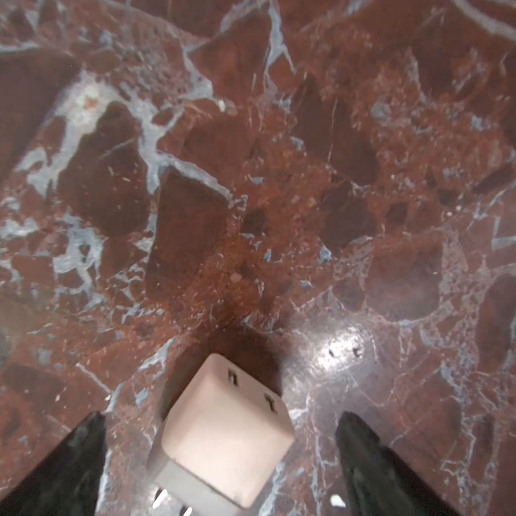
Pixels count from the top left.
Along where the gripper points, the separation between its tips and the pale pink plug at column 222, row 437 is 7mm.
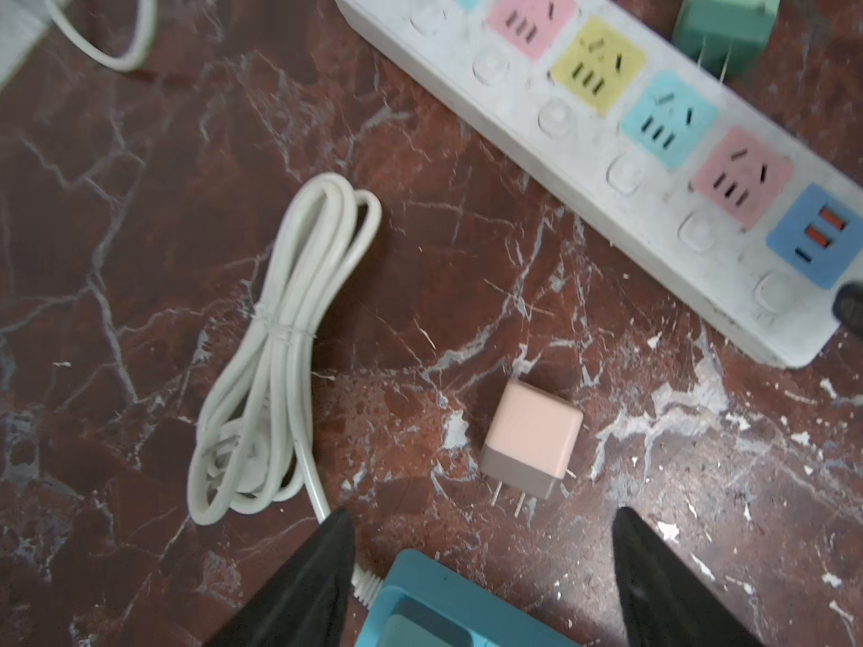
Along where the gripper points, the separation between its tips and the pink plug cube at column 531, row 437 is 72mm.
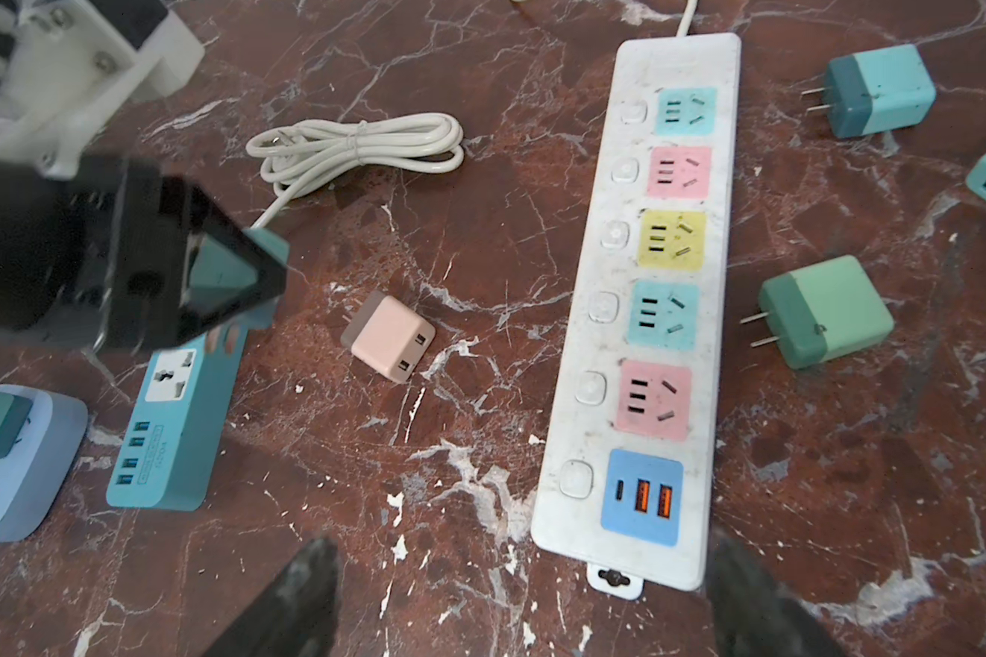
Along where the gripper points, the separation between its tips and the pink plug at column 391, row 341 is 200mm.
